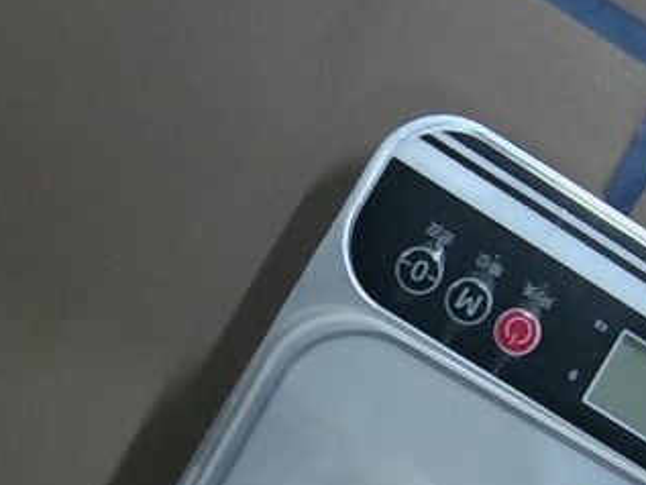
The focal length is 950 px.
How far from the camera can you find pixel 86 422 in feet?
0.78

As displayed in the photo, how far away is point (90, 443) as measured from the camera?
238 millimetres

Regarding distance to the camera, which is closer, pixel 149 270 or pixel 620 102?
pixel 149 270

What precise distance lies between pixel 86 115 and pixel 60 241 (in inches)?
1.29

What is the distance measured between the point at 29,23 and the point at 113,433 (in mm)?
106

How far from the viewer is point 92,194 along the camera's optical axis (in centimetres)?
24.3

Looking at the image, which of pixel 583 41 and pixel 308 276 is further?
pixel 583 41

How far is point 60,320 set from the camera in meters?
0.24

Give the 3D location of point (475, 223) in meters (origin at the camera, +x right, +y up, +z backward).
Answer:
(0.039, 0.005, -0.245)

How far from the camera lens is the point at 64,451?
0.24m

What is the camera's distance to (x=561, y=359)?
9.68 inches

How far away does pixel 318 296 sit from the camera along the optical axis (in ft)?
0.79

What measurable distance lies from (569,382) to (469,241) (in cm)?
4.5

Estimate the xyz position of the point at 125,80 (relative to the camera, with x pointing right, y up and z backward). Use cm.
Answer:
(-5.0, 4.1, -24.5)

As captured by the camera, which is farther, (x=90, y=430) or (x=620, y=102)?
(x=620, y=102)

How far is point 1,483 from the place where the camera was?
23.4 centimetres

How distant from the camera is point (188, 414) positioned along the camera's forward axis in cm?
24.2

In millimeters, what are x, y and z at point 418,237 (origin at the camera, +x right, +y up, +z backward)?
(24, 1, -242)

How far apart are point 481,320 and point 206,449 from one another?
0.08 m

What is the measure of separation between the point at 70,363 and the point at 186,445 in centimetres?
3.7

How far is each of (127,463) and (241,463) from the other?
31mm
